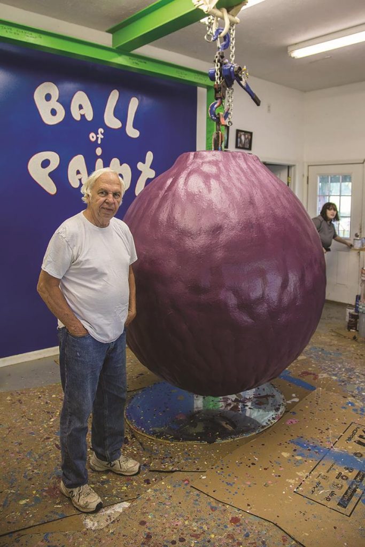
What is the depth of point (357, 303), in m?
4.281
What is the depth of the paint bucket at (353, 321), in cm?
425.0
